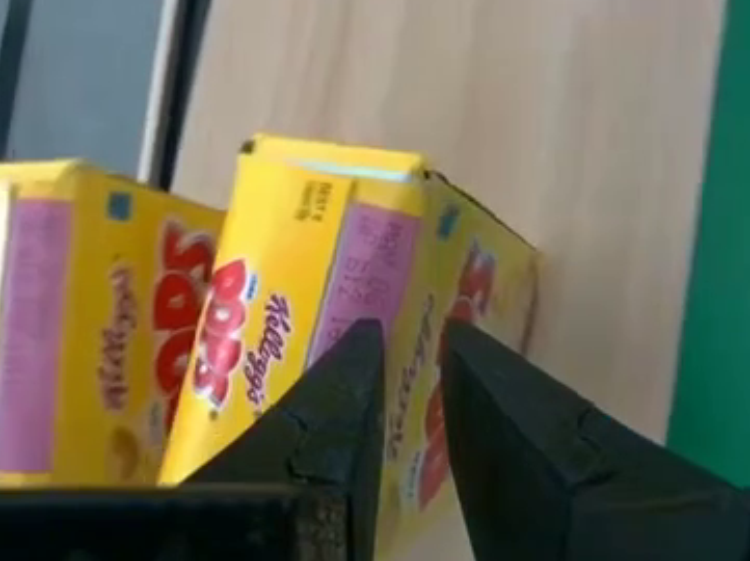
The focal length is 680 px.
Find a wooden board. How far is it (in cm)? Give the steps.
Pixel: (466, 9)
Edge pixels: (197, 78), (704, 145)
Span in pixels = sqrt((704 - 197)^2 + (145 - 78)^2) = 511 px
True span ≈ 19.2 cm
Distance = focal length * true span / span in pixels = 680 * 19.2 / 511 = 25.5 cm
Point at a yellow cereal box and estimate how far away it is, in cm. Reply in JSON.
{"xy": [69, 279], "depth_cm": 14.0}
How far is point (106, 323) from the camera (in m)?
0.149
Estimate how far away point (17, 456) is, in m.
0.133
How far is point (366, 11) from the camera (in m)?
0.259
